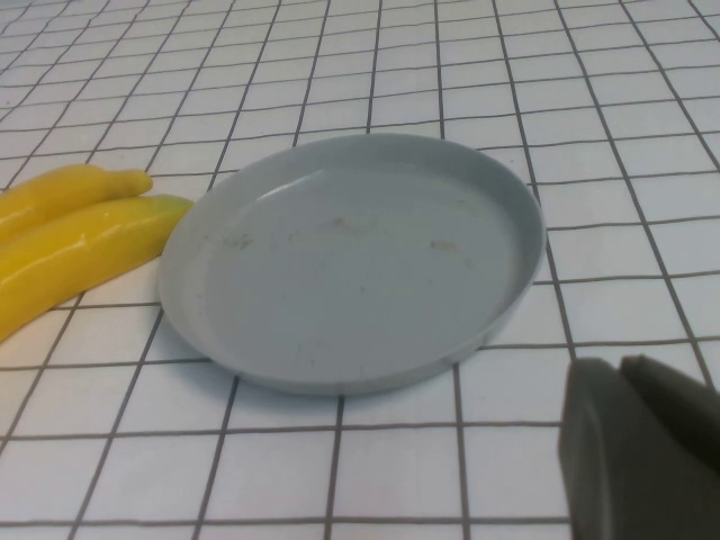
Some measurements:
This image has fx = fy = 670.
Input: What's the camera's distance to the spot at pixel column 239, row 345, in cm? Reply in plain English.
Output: The camera sees the spot at pixel column 239, row 345 at a depth of 30.6 cm.
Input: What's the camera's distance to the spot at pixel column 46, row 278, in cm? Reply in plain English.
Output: The camera sees the spot at pixel column 46, row 278 at a depth of 33.2 cm.
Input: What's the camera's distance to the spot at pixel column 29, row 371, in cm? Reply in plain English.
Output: The camera sees the spot at pixel column 29, row 371 at a depth of 31.5 cm.
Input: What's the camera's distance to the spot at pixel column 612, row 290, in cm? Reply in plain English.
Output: The camera sees the spot at pixel column 612, row 290 at a depth of 30.8 cm.
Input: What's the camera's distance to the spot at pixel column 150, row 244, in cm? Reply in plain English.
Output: The camera sees the spot at pixel column 150, row 244 at a depth of 35.9 cm.
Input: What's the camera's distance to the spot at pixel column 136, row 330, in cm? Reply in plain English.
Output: The camera sees the spot at pixel column 136, row 330 at a depth of 32.6 cm.
